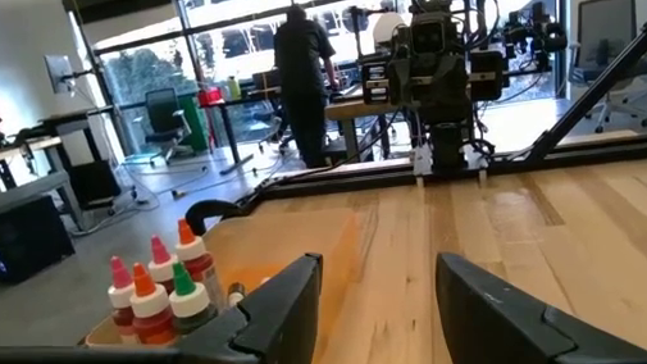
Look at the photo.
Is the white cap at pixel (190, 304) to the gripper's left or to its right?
left
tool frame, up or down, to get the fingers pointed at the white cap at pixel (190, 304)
down
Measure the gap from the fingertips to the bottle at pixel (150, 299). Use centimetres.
25.8
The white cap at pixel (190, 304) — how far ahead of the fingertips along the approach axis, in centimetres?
16.5
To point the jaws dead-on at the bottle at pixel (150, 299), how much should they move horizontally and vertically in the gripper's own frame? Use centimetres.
left: 15.5; down: 11.9
